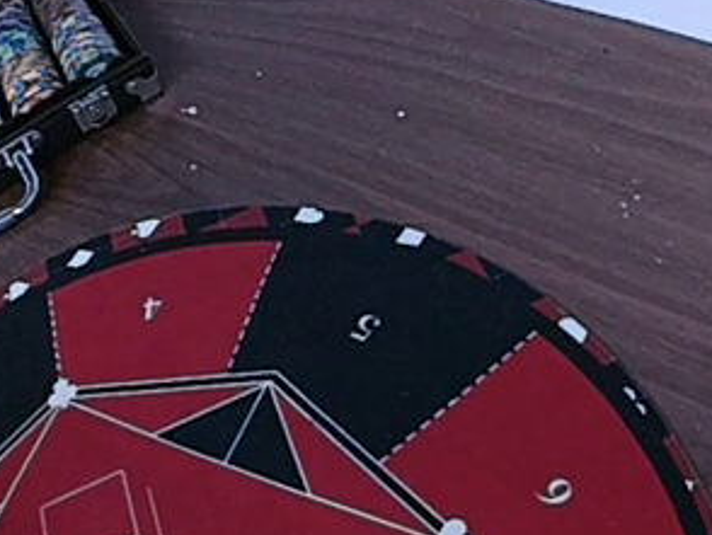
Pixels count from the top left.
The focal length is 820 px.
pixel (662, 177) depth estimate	39 centimeters
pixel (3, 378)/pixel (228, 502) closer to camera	Pixel (228, 502)
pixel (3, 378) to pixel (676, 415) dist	33 centimeters
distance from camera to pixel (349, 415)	34 centimeters
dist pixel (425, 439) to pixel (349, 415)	3 centimeters
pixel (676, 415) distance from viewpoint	31 centimeters
